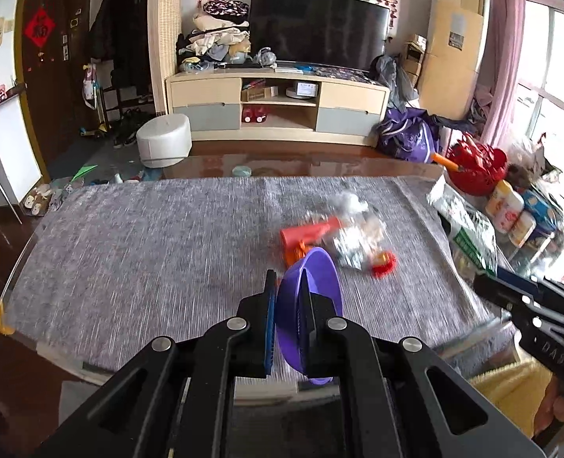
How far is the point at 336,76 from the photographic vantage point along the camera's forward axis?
4.463ft

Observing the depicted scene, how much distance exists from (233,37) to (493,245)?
5.913ft

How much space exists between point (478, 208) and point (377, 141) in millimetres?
1278

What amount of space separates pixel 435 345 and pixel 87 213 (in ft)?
2.182

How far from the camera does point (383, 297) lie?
31.7 cm

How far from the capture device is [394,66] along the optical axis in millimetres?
1414

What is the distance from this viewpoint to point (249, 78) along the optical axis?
137.1 centimetres

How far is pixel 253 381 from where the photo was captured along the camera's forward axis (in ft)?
0.749

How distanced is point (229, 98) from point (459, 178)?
136.0 centimetres

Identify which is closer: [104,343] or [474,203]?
[104,343]

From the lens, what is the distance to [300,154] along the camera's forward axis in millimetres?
1499

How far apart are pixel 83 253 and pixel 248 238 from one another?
0.309 meters

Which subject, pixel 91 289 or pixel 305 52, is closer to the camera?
pixel 91 289

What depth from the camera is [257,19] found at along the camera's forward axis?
4.104ft

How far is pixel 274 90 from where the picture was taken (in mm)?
1474

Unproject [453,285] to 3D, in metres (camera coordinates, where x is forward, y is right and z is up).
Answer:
(0.325, 0.284, -0.099)

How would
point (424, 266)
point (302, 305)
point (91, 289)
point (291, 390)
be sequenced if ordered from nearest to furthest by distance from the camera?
point (302, 305)
point (291, 390)
point (91, 289)
point (424, 266)

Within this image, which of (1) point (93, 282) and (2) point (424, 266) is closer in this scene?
(1) point (93, 282)

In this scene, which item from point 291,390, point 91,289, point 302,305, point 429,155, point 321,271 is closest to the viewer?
point 302,305

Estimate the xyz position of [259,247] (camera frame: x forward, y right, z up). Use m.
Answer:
(0.373, -0.035, -0.028)

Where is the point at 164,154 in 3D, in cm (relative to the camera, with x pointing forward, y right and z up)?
(112.5, -61.8, 38.2)

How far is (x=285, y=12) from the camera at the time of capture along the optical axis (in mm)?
1234

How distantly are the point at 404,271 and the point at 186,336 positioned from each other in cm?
32.9
